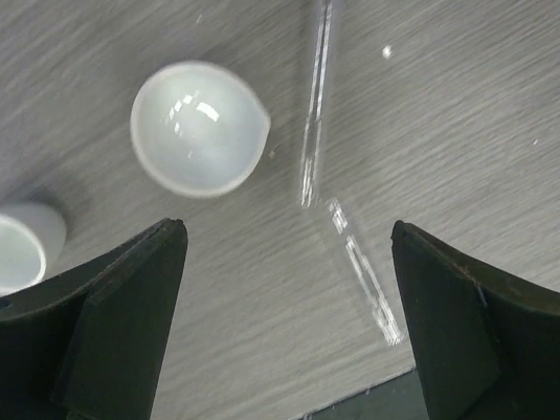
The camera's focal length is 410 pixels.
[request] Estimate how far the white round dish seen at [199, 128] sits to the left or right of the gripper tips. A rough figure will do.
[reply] Approximately 5 centimetres to the left.
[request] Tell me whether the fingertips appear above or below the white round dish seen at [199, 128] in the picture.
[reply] The fingertips appear below the white round dish seen at [199, 128] in the picture.
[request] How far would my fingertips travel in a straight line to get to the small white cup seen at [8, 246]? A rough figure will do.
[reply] 17 centimetres.
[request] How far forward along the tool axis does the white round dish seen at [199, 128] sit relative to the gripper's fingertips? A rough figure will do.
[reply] 7 centimetres in the pointing direction.
